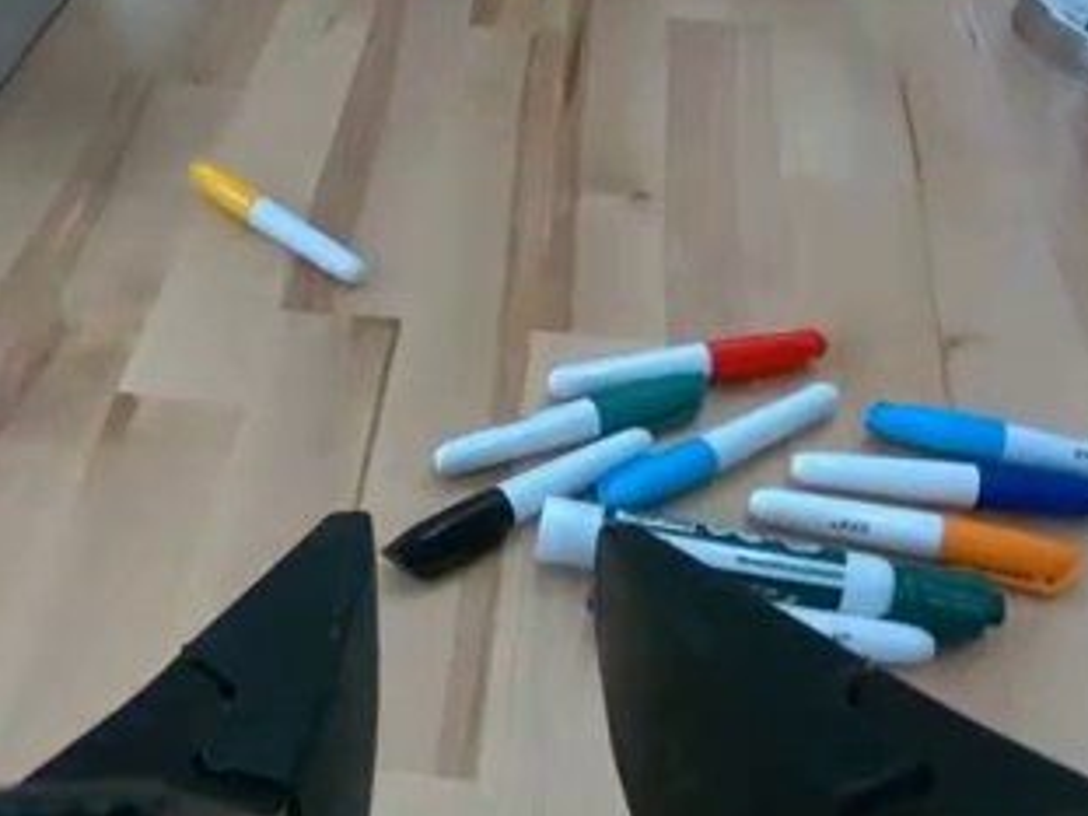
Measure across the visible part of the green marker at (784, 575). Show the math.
Physical span ≈ 12.1 cm
Endpoints: (539, 526), (1003, 619)
Span in the image = √((1003 − 539)² + (619 − 526)²) = 473 px
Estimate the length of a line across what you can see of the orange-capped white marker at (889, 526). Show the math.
Physical span ≈ 8.7 cm
Endpoints: (752, 491), (1077, 574)
Span in the image = √((1077 − 752)² + (574 − 491)²) = 335 px
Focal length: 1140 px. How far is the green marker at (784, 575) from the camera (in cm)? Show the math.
Distance = focal length × physical span ÷ span in the image = 1140 × 12.1 ÷ 473 = 29.2 cm
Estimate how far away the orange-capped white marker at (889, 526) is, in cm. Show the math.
Distance = focal length × physical span ÷ span in the image = 1140 × 8.7 ÷ 335 = 29.6 cm
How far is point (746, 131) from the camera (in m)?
0.45
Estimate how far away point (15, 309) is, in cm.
39.9
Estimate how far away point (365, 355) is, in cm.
37.6
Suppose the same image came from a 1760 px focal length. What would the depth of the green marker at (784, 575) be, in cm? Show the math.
Distance = focal length × physical span ÷ span in the image = 1760 × 12.1 ÷ 473 = 45.0 cm
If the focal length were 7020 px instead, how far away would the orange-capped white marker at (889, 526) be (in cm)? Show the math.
Distance = focal length × physical span ÷ span in the image = 7020 × 8.7 ÷ 335 = 182.3 cm
